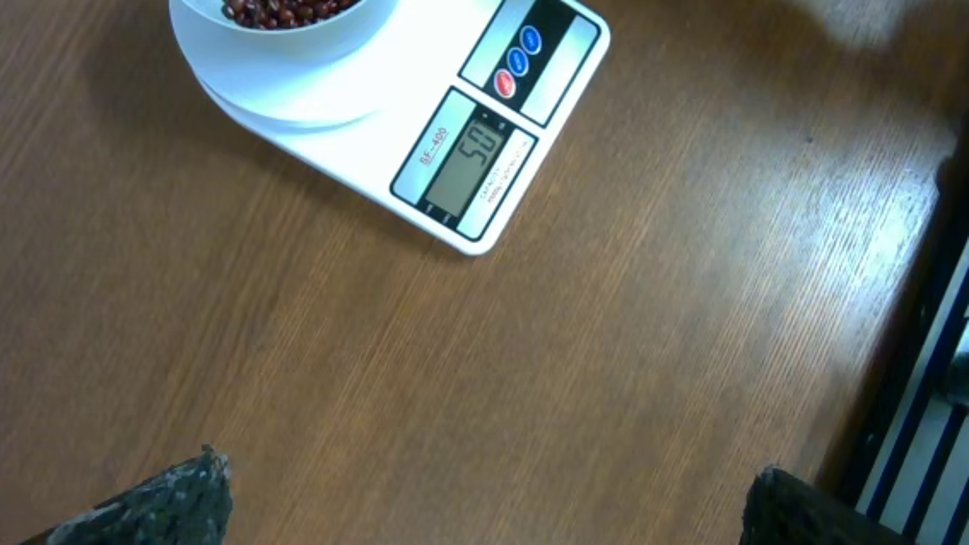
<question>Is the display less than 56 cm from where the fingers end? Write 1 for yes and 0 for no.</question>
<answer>1</answer>
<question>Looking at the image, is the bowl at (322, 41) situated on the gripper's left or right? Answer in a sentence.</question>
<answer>In this image, the bowl sits on the gripper's left.</answer>
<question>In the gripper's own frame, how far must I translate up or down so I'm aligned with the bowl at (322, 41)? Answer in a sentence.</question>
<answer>For the arm to point straight at the bowl at (322, 41), its up/down shift in the end effector's frame is 6.6 cm up.</answer>
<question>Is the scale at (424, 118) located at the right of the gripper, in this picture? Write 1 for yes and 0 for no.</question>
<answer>0</answer>
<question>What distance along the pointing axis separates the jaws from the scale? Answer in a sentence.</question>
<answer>To be level with the scale, the gripper must still advance 23.7 cm.</answer>
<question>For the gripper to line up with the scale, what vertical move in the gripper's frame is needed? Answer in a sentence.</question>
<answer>The vertical component of the scale's offset from the gripper axis, in the wrist image, is 2.8 cm up.</answer>
